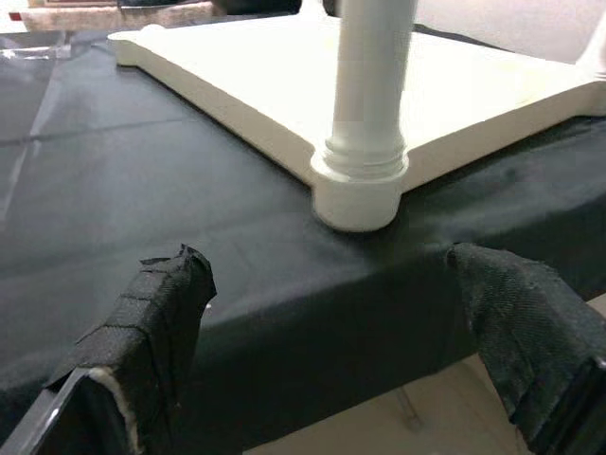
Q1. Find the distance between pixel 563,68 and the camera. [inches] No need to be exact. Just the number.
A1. 14

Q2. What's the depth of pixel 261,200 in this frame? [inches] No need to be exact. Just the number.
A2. 10

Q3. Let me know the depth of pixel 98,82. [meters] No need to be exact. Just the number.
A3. 0.45

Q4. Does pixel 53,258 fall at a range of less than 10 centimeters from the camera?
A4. nope

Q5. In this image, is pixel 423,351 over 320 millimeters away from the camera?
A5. nope

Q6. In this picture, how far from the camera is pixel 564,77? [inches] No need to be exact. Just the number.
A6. 14

